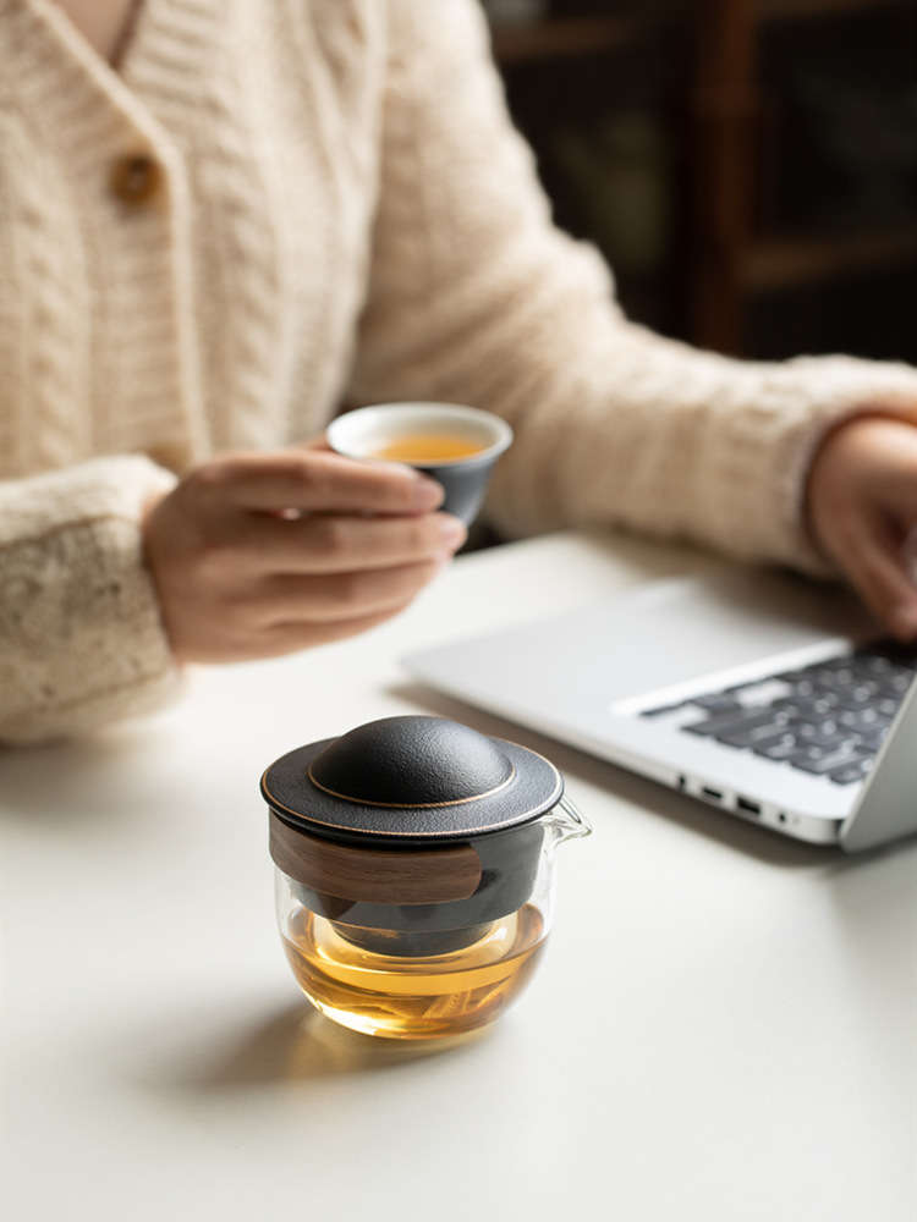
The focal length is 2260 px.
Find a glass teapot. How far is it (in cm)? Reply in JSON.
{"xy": [416, 873], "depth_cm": 67.3}
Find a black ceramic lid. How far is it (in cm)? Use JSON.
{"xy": [411, 782], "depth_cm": 67.8}
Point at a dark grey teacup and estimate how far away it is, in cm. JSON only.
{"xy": [428, 445], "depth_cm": 96.7}
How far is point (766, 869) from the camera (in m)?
0.809
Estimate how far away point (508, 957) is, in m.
0.699
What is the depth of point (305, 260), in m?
1.262
